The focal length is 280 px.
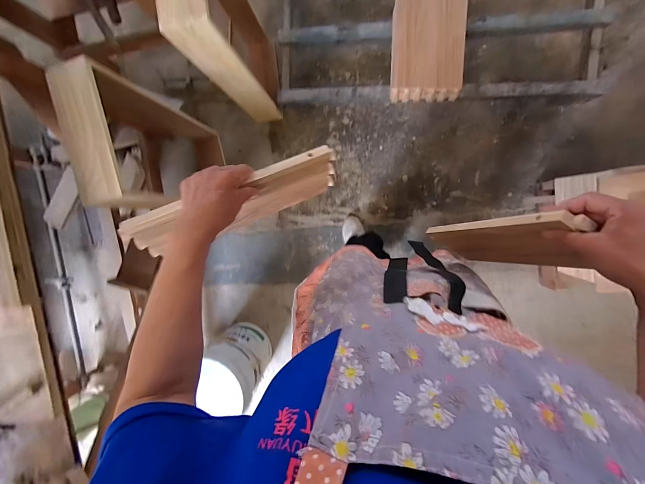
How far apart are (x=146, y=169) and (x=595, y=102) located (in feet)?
5.845

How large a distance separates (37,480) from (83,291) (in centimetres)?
89.0

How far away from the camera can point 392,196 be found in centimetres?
122.6

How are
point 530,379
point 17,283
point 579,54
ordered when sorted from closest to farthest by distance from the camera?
point 530,379
point 17,283
point 579,54

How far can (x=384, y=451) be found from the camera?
0.537 feet

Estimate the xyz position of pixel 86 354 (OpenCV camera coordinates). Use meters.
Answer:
(-1.103, 0.527, 1.329)

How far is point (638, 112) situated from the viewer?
1.038 meters

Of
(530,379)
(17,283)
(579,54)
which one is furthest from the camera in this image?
(579,54)

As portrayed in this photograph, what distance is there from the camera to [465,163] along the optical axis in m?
1.177

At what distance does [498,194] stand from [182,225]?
1229 millimetres

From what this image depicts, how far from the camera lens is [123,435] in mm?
263

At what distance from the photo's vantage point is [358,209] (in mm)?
1252

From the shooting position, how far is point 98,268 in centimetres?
138.5

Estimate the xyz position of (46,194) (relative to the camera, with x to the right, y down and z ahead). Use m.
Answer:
(-1.231, -0.212, 1.268)

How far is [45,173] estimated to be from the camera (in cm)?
126.7

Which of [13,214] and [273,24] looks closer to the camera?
[13,214]

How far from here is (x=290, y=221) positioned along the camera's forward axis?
128.2 centimetres

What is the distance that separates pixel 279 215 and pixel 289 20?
783 millimetres

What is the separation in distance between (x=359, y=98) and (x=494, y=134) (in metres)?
0.566

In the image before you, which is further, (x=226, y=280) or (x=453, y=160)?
(x=226, y=280)

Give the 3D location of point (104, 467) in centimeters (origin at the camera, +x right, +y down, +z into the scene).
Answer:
(-18.1, 18.7, 23.5)

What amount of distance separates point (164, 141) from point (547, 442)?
1.514 metres

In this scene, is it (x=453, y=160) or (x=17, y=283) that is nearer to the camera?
(x=17, y=283)
